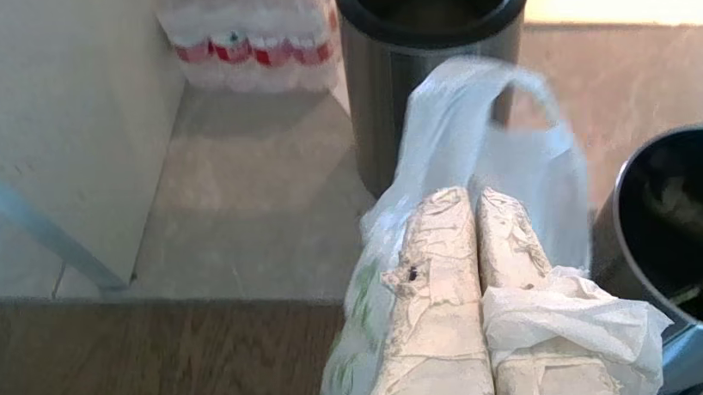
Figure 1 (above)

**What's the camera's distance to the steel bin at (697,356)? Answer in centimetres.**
From the viewpoint of this photo, the steel bin at (697,356) is 42.9 cm away.

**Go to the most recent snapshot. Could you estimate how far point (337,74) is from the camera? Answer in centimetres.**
The camera sees point (337,74) at a depth of 95.6 cm.

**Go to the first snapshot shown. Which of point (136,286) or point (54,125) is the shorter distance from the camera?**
The nearer to the camera, of point (136,286) and point (54,125), is point (54,125).

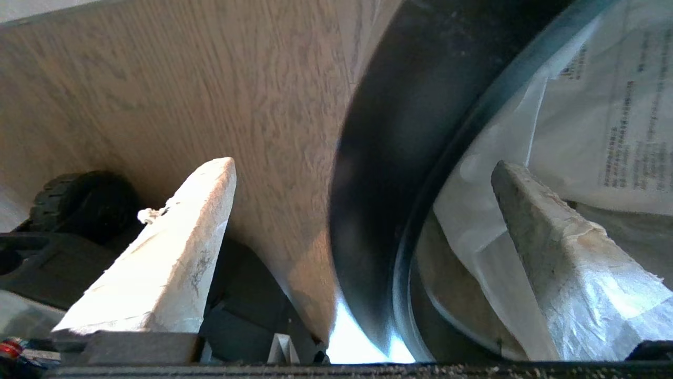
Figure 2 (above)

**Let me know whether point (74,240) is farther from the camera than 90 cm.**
no

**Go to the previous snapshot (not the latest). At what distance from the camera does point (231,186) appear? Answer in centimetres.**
From the lens, point (231,186) is about 87.5 cm away.

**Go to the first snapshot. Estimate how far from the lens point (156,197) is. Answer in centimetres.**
The depth of point (156,197) is 87.8 cm.

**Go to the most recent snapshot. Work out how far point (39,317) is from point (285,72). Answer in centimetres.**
The Euclidean distance from point (39,317) to point (285,72) measures 37.0 cm.

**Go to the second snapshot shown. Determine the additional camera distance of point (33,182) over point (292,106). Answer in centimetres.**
Compared with point (292,106), point (33,182) is farther from the lens by 18.9 cm.

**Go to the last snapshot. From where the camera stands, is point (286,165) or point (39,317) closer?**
Of point (286,165) and point (39,317), nearest the camera position is point (39,317).

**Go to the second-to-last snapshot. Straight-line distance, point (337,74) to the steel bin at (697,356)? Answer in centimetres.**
distance from point (337,74) to the steel bin at (697,356) is roughly 69.9 cm

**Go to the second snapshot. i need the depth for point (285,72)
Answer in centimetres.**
The camera is separated from point (285,72) by 41.4 cm.

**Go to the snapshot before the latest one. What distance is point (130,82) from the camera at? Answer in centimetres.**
In camera coordinates, point (130,82) has a depth of 82.0 cm.

